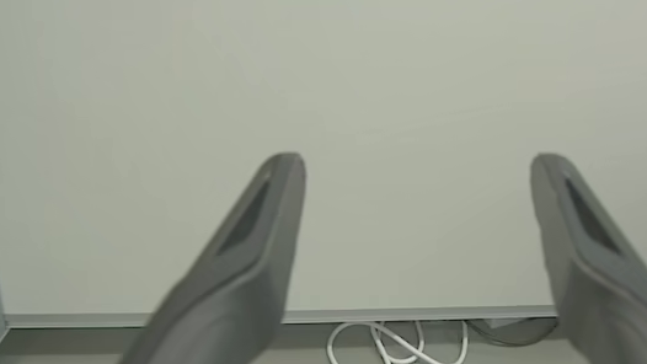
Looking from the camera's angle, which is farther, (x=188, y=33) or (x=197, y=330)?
(x=188, y=33)

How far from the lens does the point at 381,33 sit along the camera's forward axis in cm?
64.9

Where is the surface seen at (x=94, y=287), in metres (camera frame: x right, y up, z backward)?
(-0.271, -0.125, -0.799)

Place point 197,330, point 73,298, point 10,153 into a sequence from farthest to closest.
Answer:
point 73,298
point 10,153
point 197,330

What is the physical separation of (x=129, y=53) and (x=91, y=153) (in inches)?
4.96

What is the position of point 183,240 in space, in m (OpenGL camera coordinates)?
(-0.161, -0.068, -0.768)

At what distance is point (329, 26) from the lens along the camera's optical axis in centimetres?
64.6

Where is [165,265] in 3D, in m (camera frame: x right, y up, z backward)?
(-0.185, -0.098, -0.783)

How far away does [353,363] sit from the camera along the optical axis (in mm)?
844

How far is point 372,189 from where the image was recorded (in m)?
0.737

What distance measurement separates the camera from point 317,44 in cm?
65.6

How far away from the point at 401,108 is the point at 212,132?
0.214m

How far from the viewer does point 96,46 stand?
661 millimetres

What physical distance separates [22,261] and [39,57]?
25.6 cm

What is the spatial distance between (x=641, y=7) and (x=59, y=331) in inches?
34.28

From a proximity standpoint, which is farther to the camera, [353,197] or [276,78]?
[353,197]

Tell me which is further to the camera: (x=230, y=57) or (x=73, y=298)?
(x=73, y=298)

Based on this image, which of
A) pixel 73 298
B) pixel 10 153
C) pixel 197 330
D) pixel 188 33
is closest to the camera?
pixel 197 330

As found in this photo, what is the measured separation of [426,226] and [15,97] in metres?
0.481

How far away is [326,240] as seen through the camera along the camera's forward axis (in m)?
0.771

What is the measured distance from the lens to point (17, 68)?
0.673 meters

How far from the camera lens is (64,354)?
2.844 ft

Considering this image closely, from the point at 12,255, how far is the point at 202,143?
266mm
